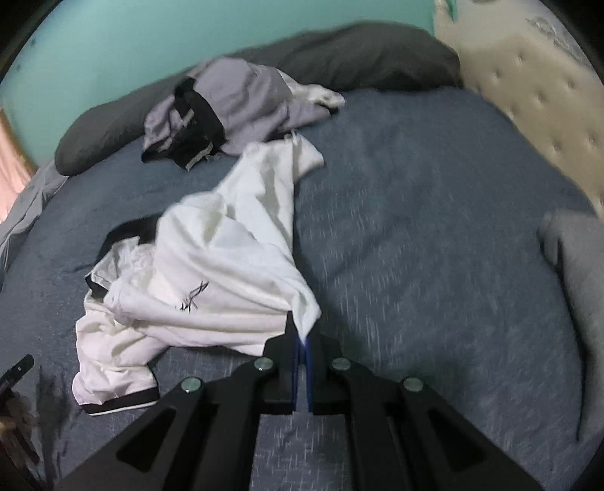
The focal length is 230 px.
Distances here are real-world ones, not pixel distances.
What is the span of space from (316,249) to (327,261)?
2.4cm

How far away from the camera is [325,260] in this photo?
27.3 centimetres

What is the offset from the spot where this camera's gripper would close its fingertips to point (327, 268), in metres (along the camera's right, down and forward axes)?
(0.031, -0.025, 0.136)

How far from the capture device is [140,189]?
0.458 meters

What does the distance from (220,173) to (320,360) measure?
0.430 meters

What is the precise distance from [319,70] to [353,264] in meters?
0.674

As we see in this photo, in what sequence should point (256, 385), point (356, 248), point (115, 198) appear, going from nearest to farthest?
point (256, 385)
point (356, 248)
point (115, 198)

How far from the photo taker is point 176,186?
1.410ft

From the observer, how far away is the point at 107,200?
0.461m

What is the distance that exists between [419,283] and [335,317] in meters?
0.105

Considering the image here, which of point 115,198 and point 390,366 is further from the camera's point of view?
point 115,198

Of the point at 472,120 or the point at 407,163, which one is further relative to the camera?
the point at 472,120

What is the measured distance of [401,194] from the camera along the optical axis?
13.22 inches

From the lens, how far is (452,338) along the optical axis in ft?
0.623

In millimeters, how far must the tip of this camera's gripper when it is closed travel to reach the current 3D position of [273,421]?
119

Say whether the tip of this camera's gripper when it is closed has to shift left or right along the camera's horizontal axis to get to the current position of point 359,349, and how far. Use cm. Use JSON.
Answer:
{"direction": "right", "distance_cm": 5.6}

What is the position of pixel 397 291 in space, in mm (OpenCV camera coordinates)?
(107, 35, 236)

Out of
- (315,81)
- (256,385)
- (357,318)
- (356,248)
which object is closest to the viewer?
(256,385)

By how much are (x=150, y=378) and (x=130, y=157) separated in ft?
2.711

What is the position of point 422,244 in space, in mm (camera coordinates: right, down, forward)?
(159, -18, 269)

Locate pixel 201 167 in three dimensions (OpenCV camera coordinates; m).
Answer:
(-0.219, -0.202, 0.455)

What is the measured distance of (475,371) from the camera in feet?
0.529

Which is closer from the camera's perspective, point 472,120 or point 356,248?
point 356,248

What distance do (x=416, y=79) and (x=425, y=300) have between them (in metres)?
0.749

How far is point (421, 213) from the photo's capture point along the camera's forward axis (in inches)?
12.05

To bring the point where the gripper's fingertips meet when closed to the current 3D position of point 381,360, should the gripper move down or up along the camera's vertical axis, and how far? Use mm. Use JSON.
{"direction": "down", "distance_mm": 59}

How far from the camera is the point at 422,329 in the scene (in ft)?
0.669
